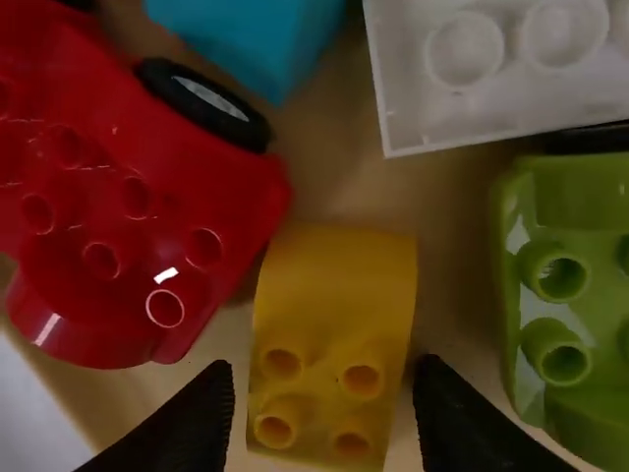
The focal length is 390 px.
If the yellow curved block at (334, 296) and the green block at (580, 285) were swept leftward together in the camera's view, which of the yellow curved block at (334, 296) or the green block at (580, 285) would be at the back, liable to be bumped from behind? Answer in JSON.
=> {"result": "the green block"}
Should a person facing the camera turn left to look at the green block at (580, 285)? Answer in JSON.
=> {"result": "yes"}
